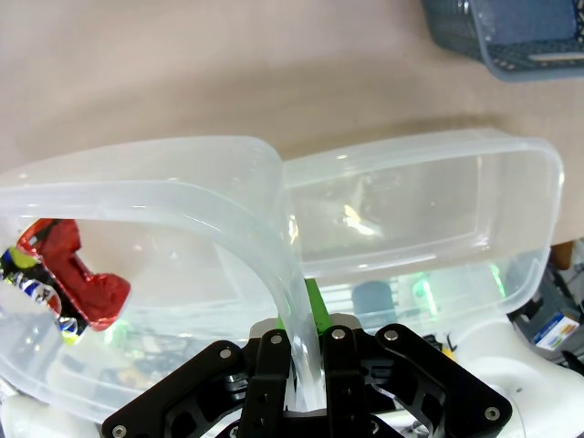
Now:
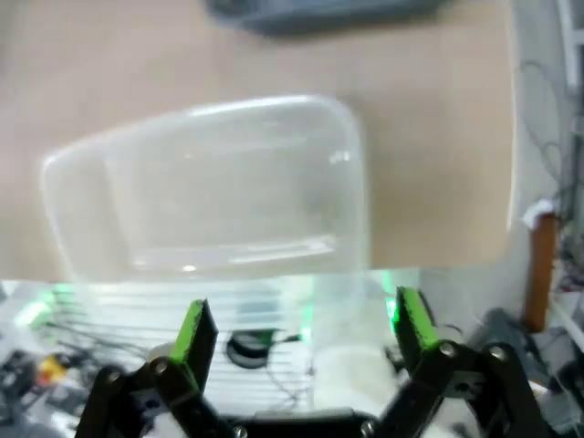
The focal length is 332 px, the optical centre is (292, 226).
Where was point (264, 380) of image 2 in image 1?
hidden
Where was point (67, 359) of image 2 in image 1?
[148, 364]
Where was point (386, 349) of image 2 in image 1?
[508, 314]
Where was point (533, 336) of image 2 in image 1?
[560, 272]
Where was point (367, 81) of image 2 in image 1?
[529, 101]
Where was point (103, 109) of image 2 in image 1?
[250, 118]
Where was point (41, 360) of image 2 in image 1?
[118, 371]
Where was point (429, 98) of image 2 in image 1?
[567, 115]
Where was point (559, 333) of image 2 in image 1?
[581, 268]
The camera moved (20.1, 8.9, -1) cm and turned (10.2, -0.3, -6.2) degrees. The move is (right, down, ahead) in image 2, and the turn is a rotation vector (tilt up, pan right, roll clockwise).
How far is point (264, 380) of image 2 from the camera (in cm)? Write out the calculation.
Same point in image 1: hidden, so can't triangulate
Estimated depth ≈ 67.8 cm
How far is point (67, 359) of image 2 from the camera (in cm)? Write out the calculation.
Same point in image 1: (148, 364)
Lens distortion: too large to triangulate
Estimated depth ≈ 72.6 cm
